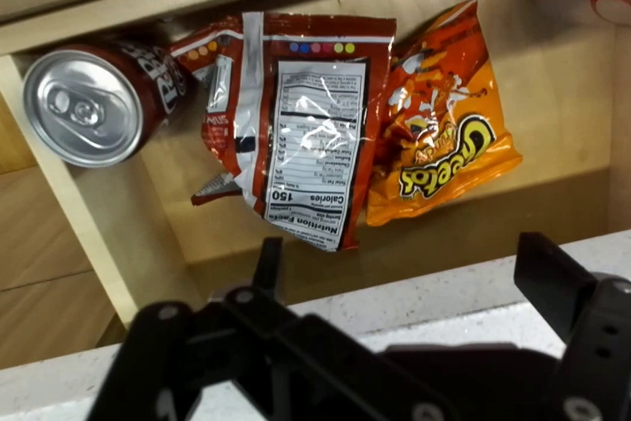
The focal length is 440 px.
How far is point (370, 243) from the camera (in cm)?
34.8
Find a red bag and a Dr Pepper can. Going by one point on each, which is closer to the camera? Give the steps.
Red bag: at (293, 69), depth: about 23.7 cm
Dr Pepper can: at (103, 89), depth: about 19.8 cm
Compare the depths: 19.8 < 23.7
Answer: Dr Pepper can
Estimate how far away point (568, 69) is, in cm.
29.8
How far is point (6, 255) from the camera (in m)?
0.482
